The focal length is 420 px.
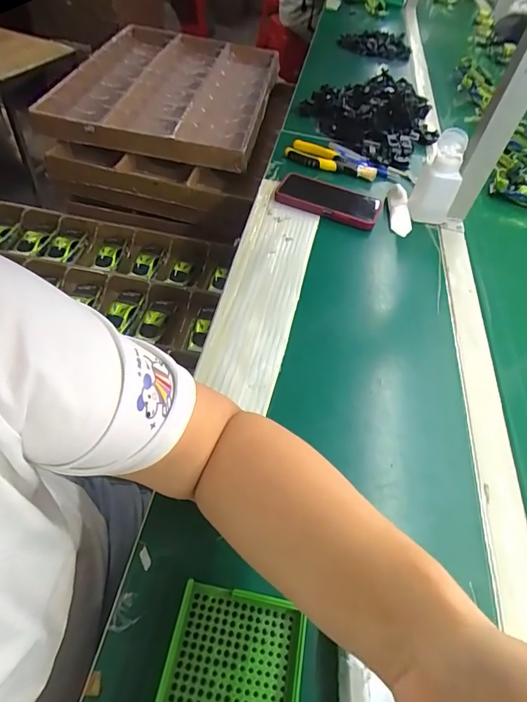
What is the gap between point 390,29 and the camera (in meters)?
1.311

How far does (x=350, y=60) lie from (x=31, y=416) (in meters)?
1.367

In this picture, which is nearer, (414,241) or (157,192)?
(414,241)

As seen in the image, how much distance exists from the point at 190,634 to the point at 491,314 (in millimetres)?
834

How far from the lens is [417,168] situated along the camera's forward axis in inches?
31.34

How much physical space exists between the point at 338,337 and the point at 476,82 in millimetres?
960

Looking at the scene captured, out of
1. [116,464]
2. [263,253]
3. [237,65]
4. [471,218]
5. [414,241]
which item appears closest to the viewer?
[116,464]

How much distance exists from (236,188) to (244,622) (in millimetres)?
806

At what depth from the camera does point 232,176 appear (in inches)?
34.59

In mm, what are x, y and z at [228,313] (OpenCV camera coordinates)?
(-43, -46, 518)

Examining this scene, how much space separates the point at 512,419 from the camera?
907mm

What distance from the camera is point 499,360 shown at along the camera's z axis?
916 millimetres

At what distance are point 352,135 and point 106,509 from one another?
0.780 m

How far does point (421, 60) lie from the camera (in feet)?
4.281

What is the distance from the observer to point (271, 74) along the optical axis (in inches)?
42.29

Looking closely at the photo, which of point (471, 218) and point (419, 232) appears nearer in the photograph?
point (419, 232)

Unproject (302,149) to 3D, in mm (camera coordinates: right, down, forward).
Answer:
(71, -368, 772)

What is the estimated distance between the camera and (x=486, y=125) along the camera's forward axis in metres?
0.591

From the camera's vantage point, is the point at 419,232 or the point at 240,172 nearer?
the point at 419,232

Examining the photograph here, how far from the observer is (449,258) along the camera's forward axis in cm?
64.0

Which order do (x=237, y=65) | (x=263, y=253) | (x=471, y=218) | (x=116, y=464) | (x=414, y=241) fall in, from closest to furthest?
(x=116, y=464)
(x=263, y=253)
(x=414, y=241)
(x=471, y=218)
(x=237, y=65)

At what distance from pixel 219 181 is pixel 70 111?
13.24 inches

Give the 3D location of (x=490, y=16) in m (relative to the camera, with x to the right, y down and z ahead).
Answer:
(0.772, -1.136, 1.439)
